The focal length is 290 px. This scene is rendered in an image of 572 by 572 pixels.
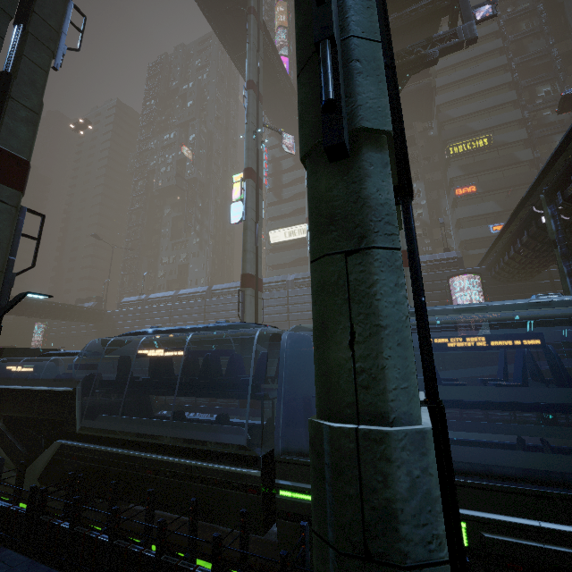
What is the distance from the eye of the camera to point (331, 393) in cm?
186

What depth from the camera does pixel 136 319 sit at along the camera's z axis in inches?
1687

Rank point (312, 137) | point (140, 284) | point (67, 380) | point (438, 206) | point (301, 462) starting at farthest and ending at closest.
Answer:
point (140, 284), point (438, 206), point (67, 380), point (301, 462), point (312, 137)

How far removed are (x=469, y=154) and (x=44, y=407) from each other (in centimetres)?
4853

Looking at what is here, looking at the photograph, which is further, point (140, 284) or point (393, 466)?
point (140, 284)

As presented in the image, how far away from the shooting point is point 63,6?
1060cm

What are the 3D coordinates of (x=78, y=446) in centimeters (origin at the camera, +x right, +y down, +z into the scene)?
(-587, 454, 809)

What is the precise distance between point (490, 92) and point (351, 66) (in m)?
51.9

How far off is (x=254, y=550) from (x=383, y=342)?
793 cm

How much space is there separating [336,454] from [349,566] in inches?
21.2

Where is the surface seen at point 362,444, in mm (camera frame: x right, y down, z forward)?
(441, 915, 1649)

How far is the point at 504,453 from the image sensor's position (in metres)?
4.66

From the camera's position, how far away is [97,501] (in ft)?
26.3

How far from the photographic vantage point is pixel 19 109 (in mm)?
8961

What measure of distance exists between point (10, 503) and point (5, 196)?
8.44 metres

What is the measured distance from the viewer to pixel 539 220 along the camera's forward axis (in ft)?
50.4

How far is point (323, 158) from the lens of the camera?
2256 millimetres

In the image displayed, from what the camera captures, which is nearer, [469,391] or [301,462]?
[469,391]

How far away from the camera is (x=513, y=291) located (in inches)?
977

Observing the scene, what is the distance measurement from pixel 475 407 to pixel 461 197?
39.8 meters

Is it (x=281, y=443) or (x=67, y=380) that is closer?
(x=281, y=443)

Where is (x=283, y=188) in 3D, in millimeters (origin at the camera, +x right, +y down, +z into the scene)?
(-414, -18115, 52938)

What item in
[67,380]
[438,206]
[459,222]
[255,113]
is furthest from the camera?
[438,206]
